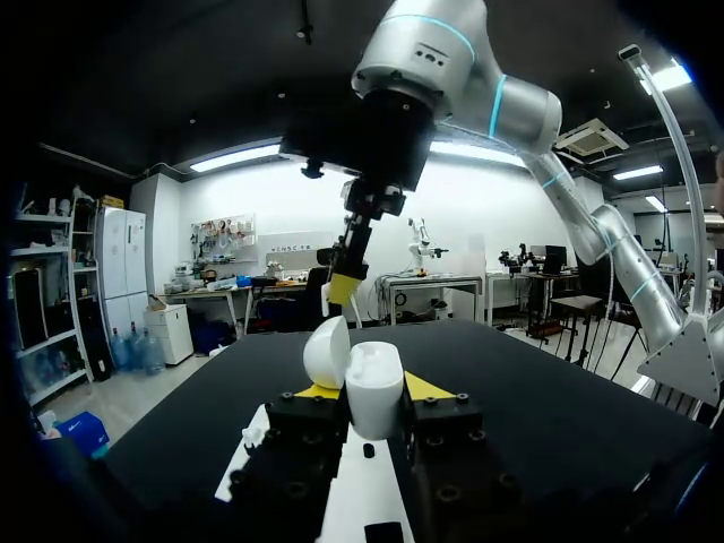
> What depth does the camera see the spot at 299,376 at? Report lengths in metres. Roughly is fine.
Approximately 0.37 metres.
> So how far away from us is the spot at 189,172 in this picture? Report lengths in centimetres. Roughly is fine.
Around 253 centimetres.
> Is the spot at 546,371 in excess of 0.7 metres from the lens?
no
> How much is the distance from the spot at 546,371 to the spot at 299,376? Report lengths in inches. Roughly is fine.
approx 17 inches
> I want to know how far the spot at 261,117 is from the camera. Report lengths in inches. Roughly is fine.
Depth: 92 inches.
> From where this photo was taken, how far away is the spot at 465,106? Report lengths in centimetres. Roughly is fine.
About 15 centimetres from the camera.
